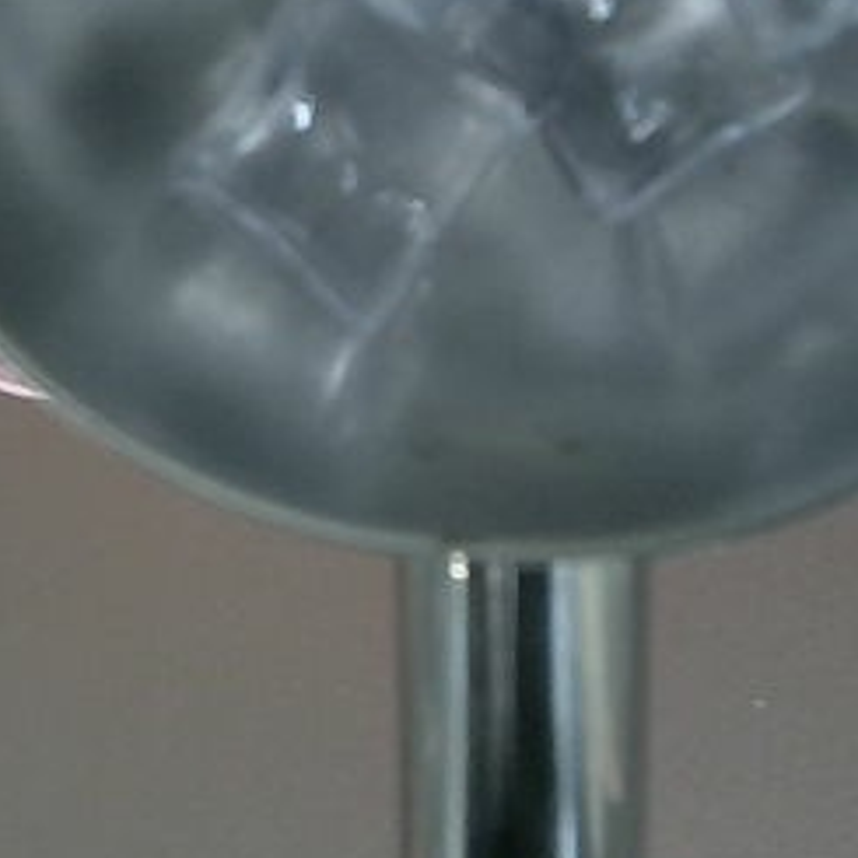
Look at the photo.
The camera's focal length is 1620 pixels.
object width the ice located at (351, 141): 2.0 cm
